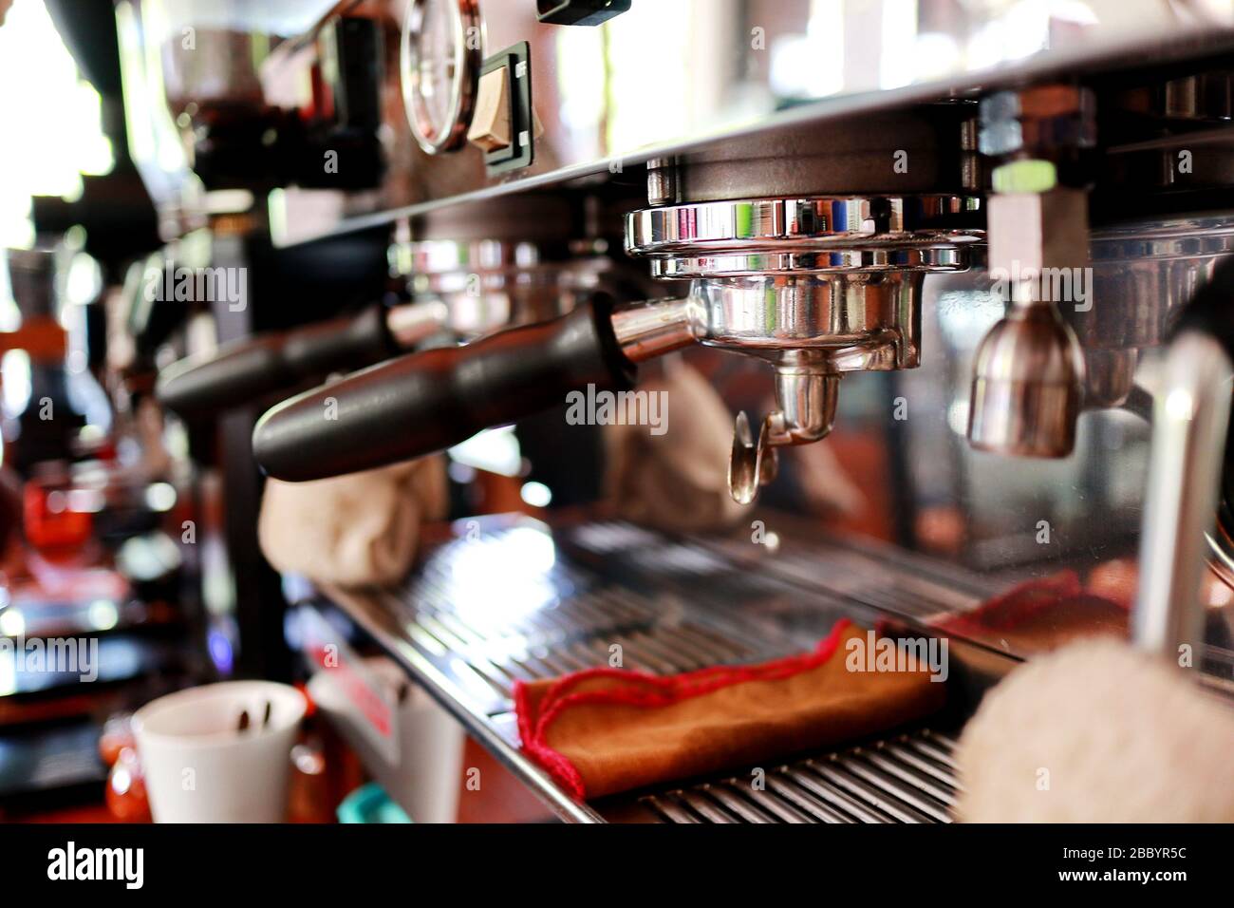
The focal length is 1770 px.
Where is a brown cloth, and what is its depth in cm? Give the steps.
Location: (711, 714)
Edge pixels: (522, 740), (944, 685)
Size in pixels = √((944 - 522)² + (740 - 685)²) = 426 px
Actual size ≈ 14.0 cm
Depth = focal length × actual size / size in pixels = 1770 × 14.0 / 426 = 58.2 cm
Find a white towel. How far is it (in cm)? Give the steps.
Location: (353, 522)
Edge pixels: (262, 545), (447, 498)
Size in pixels = √((447 - 262)² + (545 - 498)²) = 191 px
Actual size ≈ 8.4 cm
Depth = focal length × actual size / size in pixels = 1770 × 8.4 / 191 = 77.8 cm
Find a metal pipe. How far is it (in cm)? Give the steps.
Location: (658, 328)
Edge pixels: (617, 337), (704, 315)
Size in pixels = √((704 - 617)² + (337 - 315)²) = 90 px
Actual size ≈ 2.7 cm
Depth = focal length × actual size / size in pixels = 1770 × 2.7 / 90 = 53.1 cm
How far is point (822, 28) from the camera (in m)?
0.433
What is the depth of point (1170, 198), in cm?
53.4
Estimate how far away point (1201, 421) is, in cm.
40.2
